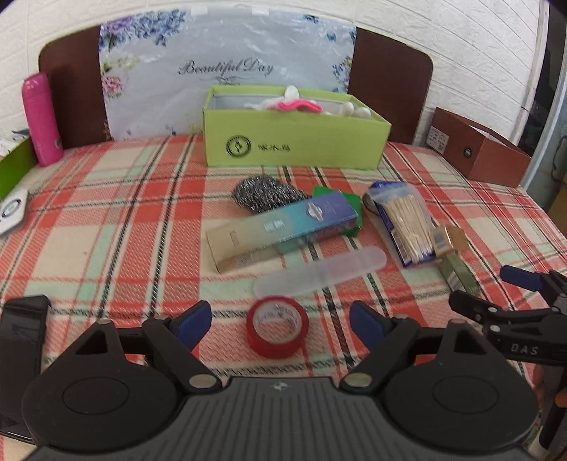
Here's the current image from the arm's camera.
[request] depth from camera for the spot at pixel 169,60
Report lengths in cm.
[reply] 36.4 centimetres.
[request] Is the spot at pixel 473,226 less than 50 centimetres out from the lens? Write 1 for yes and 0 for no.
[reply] 1
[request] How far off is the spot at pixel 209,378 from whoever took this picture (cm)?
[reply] 6.1 centimetres.
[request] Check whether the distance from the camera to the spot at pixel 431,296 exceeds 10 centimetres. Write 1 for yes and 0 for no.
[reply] 1
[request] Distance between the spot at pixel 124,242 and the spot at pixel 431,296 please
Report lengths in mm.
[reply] 335 millimetres.
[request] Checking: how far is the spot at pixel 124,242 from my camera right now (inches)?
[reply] 9.8 inches.
